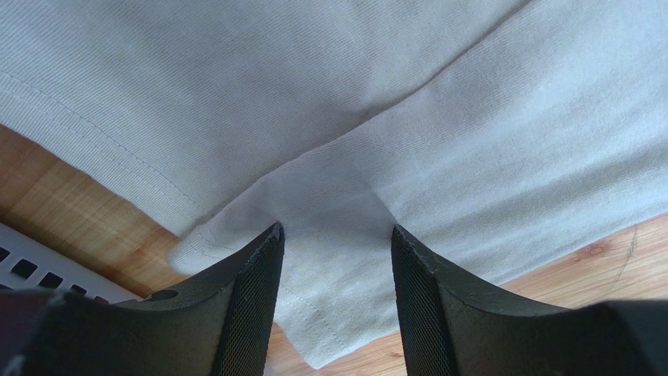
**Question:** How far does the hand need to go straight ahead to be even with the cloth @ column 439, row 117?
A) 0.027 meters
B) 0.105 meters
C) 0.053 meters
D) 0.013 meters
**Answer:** D

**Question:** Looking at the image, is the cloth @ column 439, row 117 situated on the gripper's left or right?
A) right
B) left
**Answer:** A

